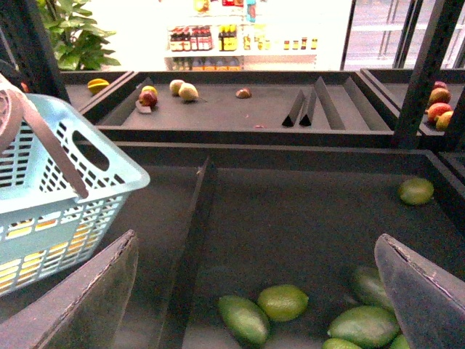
Operator: Say the depth of the lemon at (283, 302).
Robot: The depth is 47.1 cm.
Operator: wrist view, how much up or down to line the jaws with the lemon at (283, 302)?
Robot: Around 34.1 cm down, I think.
Operator: Looking down from my wrist, is the lemon at (283, 302) off to my left?
Robot: No.
